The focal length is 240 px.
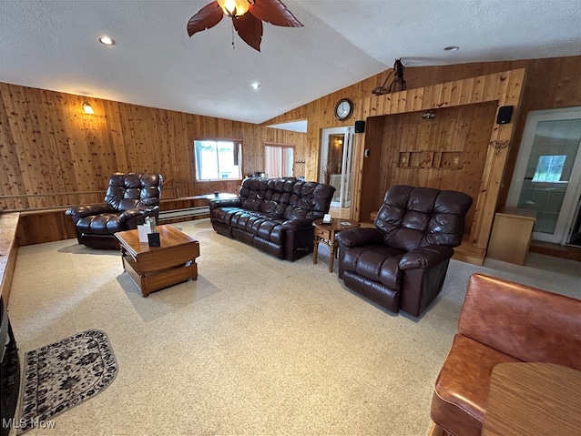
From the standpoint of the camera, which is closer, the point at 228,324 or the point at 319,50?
the point at 228,324

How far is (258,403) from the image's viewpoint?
136 cm

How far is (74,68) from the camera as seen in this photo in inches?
137

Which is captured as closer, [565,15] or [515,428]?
[515,428]

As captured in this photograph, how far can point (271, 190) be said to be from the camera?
4246 millimetres

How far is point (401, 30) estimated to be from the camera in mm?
2930

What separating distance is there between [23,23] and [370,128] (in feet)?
15.7

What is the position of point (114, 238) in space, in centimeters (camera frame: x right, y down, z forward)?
(-254, 30, 347)

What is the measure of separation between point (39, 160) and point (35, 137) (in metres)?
0.38

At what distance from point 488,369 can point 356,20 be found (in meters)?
3.46

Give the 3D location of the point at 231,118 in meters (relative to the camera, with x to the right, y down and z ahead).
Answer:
(-1.55, -2.64, 6.38)

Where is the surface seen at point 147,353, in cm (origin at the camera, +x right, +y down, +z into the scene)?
(-100, 96, 170)

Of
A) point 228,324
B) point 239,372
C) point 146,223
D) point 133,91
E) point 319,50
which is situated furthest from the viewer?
point 133,91

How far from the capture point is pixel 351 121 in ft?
17.0

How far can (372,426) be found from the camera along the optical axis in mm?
1256

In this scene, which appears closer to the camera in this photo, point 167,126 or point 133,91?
point 133,91

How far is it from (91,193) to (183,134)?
2261 mm

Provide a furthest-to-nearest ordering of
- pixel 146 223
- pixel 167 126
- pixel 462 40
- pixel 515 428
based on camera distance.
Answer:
pixel 167 126 > pixel 462 40 > pixel 146 223 > pixel 515 428

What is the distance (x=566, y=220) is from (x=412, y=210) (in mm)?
2919

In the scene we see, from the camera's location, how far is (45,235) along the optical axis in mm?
3845

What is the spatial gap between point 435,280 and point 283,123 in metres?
5.54

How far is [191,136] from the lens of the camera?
19.2ft

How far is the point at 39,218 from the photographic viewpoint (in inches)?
147
